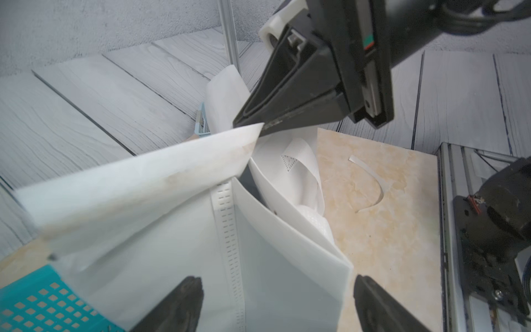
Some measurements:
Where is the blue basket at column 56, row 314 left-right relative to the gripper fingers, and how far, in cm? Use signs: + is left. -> 26.4
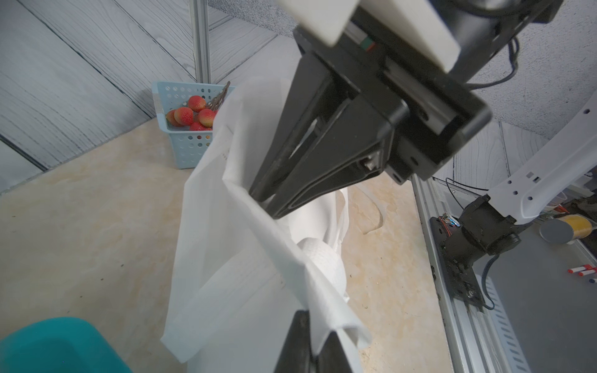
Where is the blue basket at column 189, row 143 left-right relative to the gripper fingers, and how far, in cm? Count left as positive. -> 21.0
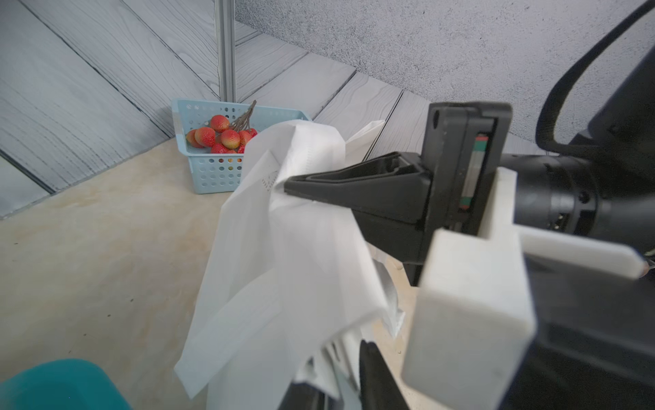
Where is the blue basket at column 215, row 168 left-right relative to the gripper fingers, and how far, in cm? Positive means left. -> 20.5
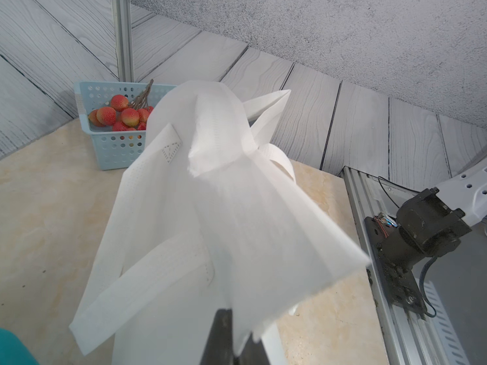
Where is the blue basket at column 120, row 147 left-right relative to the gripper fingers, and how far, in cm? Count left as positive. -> 19.5
